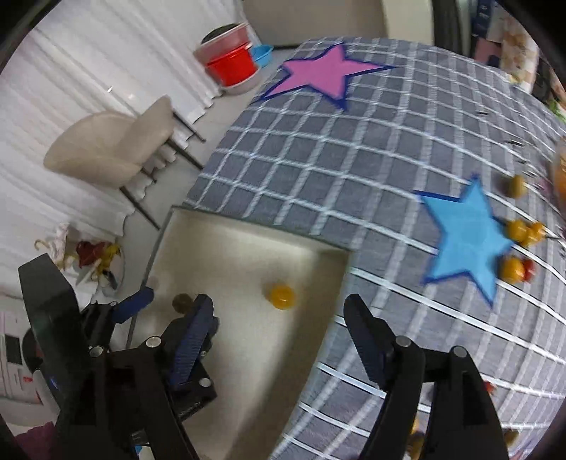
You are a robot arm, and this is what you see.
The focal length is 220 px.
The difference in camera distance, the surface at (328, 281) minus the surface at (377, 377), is 12 centimetres.
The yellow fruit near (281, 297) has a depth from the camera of 17 centimetres.
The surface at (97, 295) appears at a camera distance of 126 centimetres.
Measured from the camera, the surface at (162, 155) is 126 centimetres away.
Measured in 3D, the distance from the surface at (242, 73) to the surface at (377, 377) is 163 centimetres.
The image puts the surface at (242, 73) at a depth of 114 centimetres.
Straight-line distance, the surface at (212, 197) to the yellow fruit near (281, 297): 16 centimetres.
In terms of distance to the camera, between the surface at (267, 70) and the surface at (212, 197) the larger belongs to the surface at (267, 70).
